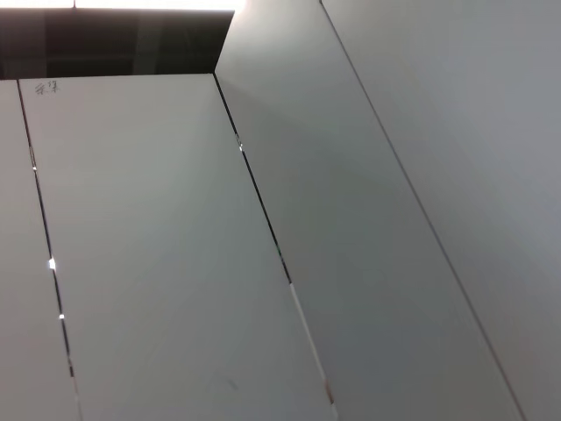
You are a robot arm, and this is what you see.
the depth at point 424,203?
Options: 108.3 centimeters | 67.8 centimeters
67.8 centimeters
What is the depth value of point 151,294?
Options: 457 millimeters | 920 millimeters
920 millimeters
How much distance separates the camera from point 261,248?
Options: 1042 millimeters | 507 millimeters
1042 millimeters
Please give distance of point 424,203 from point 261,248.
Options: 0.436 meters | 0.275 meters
0.436 meters
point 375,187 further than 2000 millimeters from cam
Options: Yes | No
No
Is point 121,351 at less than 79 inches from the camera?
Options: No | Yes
Yes
